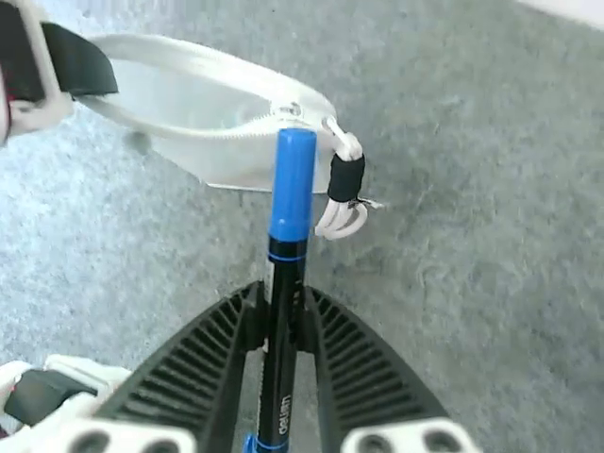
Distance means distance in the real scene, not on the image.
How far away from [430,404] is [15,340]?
41.8 centimetres

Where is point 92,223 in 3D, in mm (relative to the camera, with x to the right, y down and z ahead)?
(-212, -4, 415)

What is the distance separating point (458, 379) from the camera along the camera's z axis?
319mm

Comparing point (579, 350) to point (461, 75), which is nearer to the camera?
point (579, 350)

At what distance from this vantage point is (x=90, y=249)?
1.328 ft

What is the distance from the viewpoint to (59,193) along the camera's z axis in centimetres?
43.4

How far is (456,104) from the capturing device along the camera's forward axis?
1.347 ft

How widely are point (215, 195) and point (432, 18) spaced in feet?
0.97

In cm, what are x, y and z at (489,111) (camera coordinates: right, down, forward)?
(16.9, -10.9, 40.3)

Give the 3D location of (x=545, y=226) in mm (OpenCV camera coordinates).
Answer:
(194, -1, 353)

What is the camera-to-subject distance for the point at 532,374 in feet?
1.03

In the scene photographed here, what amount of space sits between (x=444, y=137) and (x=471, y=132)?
0.03 metres

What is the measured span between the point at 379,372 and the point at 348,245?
0.898 ft

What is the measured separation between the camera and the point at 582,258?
0.34m

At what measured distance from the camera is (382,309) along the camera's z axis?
1.133 feet

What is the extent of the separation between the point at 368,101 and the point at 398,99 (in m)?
0.03

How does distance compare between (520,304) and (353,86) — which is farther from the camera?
(353,86)

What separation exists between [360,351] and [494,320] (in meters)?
0.27

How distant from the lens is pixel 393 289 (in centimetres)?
35.0

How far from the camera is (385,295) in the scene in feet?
1.14
